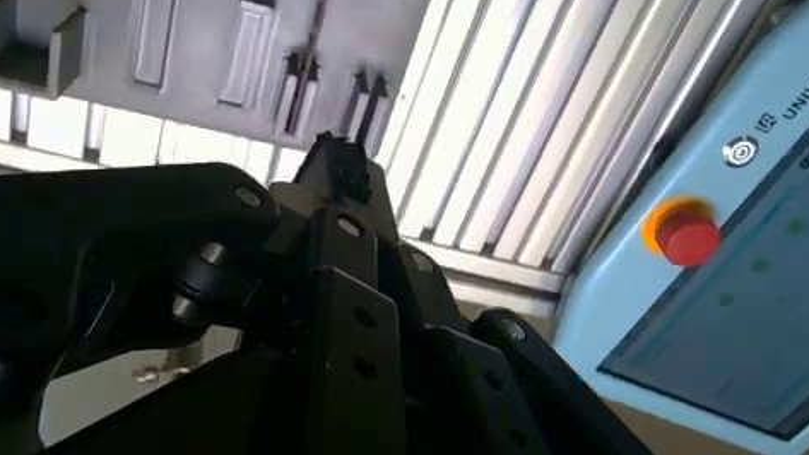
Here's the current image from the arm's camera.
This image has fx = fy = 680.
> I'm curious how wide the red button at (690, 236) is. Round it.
~3 cm.
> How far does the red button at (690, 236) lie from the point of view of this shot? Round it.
~35 cm.
